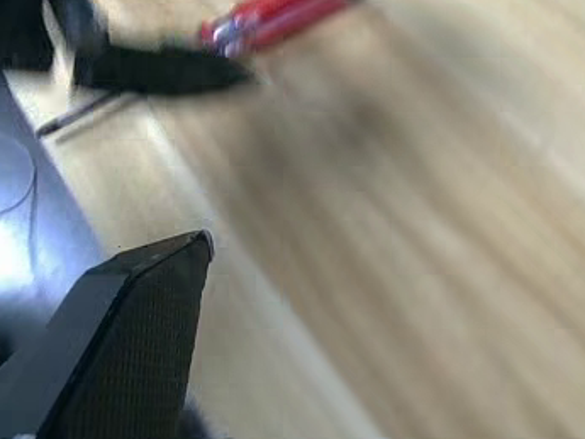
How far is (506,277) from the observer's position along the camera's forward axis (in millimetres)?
276

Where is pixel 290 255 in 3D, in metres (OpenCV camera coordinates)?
(0.000, 0.016, 0.305)

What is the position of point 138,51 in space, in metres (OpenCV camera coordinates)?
(-0.058, -0.064, 0.261)

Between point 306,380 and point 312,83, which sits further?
point 312,83

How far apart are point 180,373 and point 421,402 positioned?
0.612 feet

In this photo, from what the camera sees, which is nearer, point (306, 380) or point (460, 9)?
point (306, 380)

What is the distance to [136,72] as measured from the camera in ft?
0.86

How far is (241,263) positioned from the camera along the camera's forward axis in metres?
0.31

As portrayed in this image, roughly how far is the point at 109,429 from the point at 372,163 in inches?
10.06

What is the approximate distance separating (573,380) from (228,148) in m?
0.20

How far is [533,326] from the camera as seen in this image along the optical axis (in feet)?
0.86

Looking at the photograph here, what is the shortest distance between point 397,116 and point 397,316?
0.10 metres

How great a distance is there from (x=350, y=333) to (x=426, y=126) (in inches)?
4.32

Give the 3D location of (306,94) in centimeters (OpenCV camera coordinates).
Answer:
(0.8, -6.5, 34.7)

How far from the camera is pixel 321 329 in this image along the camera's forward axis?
286mm

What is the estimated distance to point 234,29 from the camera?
14.27 inches

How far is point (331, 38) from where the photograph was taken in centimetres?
36.3

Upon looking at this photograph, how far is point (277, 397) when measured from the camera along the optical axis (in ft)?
0.91

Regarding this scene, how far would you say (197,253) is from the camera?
10.5 centimetres

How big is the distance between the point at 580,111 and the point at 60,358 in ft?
0.96
